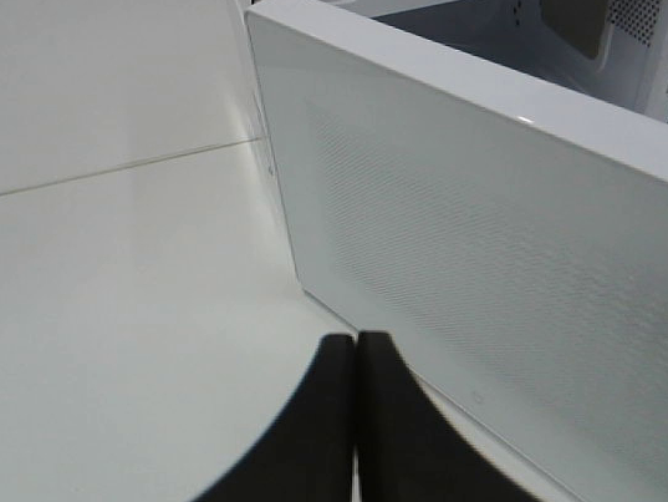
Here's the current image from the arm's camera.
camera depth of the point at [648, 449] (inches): 11.6
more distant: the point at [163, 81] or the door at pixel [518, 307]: point at [163, 81]
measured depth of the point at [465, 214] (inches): 11.9
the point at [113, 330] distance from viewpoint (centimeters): 50.9
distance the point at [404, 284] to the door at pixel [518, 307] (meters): 0.088
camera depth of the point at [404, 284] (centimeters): 38.2
